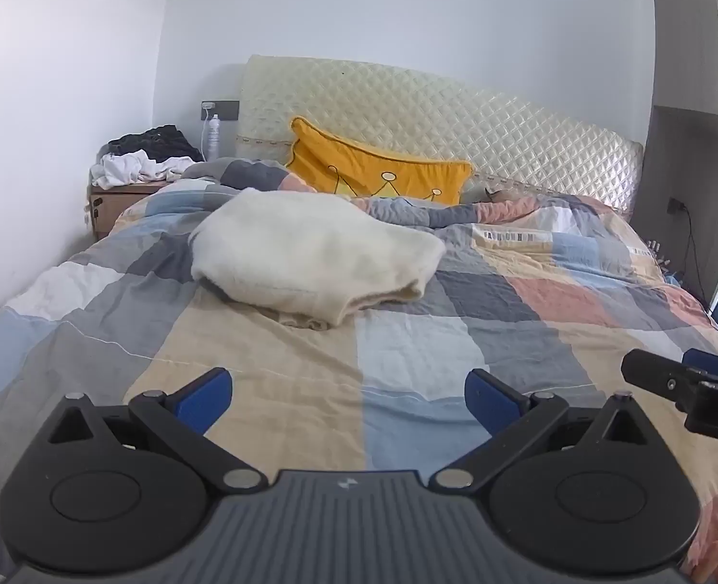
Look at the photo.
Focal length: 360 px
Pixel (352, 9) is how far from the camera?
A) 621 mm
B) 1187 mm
B)

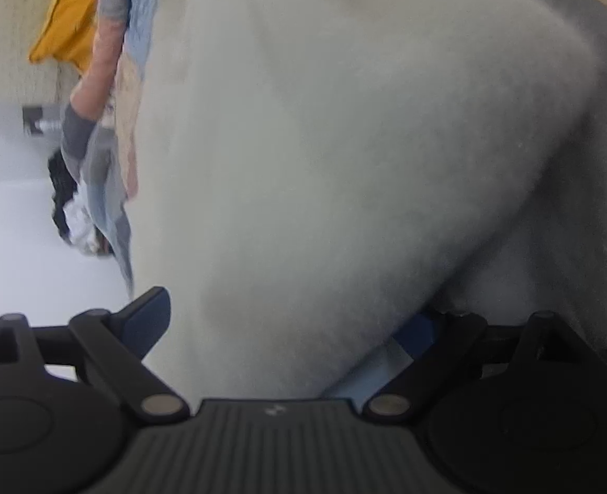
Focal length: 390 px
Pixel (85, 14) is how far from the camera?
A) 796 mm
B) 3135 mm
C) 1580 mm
A)

